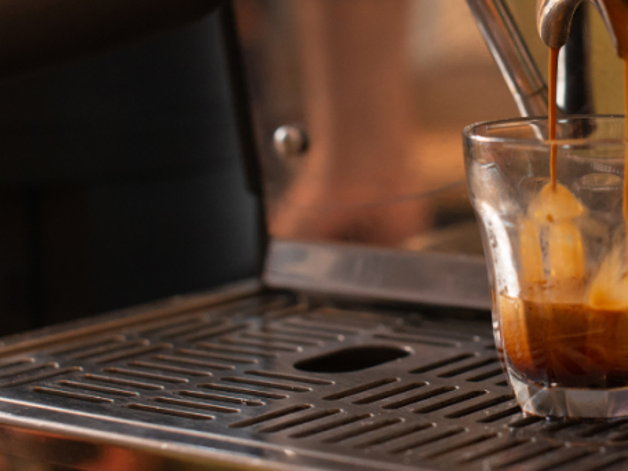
Input: distance from camera to the glass rim at [546, 142], in m?
Output: 0.54
